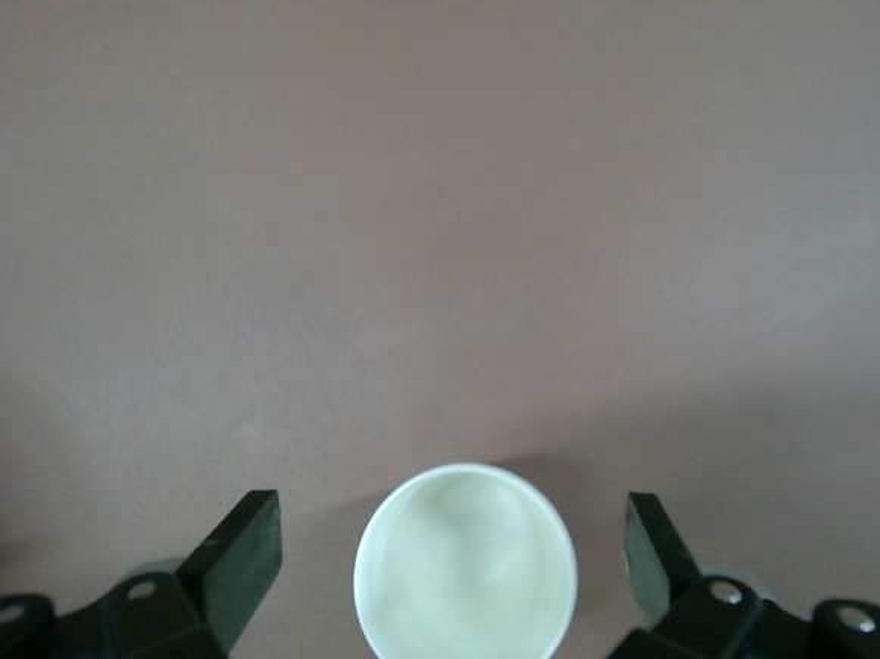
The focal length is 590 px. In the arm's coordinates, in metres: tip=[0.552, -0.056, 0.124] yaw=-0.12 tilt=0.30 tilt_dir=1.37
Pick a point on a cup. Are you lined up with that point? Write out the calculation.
Cup: pixel (465, 565)
Where the gripper would land: (464, 484)
Gap right in the picture ≈ 0.001 m
Gap up in the picture ≈ -0.038 m
Picture right, in the arm's axes = (cos(yaw), sin(yaw)) = (cos(-0.12), sin(-0.12)) = (0.993, -0.120)
Picture up, in the arm's axes = (-sin(yaw), cos(yaw)) = (0.120, 0.993)
Move = gap right * picture right + gap up * picture up = 0.001 * (0.993, -0.120) + (-0.038) * (0.120, 0.993) = (-0.004, -0.038) m
Goal = tip + move = (0.552, -0.056) + (-0.004, -0.038) = (0.548, -0.094) m
Length of the move = sqrt((-0.004)^2 + (-0.038)^2) = 0.038 m
Lined up (within 0.02 m)? 0.038 >= 0.02, so no
